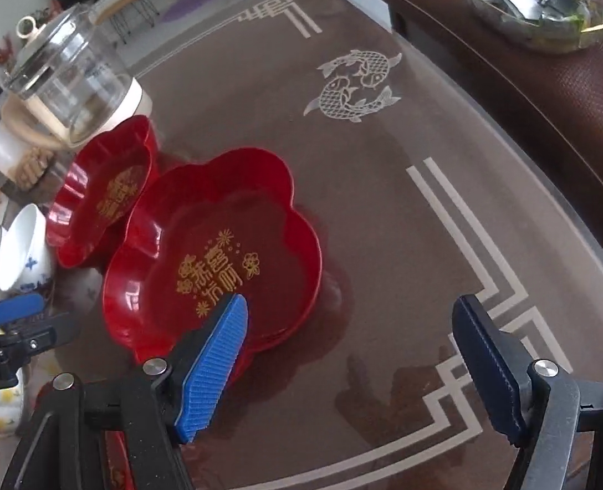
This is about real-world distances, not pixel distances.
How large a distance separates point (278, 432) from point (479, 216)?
192 mm

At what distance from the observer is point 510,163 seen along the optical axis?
0.209m

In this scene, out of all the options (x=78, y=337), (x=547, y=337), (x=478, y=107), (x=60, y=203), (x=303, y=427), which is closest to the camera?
(x=547, y=337)

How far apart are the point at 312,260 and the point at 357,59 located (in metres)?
0.229

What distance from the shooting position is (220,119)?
33.6 centimetres

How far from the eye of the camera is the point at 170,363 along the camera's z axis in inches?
3.29

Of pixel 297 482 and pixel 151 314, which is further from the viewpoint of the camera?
pixel 151 314

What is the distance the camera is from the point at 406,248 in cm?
21.4

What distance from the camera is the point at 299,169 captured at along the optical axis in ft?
0.891

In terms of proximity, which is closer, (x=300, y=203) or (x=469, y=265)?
(x=469, y=265)

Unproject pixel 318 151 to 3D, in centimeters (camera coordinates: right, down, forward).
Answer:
(1.3, -7.6, 27.2)

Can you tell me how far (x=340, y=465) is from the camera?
0.175 m

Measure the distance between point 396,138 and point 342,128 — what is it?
0.161 ft

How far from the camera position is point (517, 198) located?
0.649 feet

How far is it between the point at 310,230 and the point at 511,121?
1.183 feet

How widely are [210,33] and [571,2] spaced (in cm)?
54.4

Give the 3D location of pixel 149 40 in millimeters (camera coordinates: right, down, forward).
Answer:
(-1060, -1295, 1809)

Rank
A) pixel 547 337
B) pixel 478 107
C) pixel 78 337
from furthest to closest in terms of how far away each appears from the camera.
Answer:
1. pixel 78 337
2. pixel 478 107
3. pixel 547 337

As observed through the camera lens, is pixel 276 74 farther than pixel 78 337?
Yes

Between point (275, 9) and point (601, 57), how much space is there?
1.567ft

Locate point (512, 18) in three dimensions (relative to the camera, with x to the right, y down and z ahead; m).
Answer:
(0.245, -0.267, 0.282)

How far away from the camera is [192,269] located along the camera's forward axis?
0.260 m

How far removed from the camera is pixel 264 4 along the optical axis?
441 mm
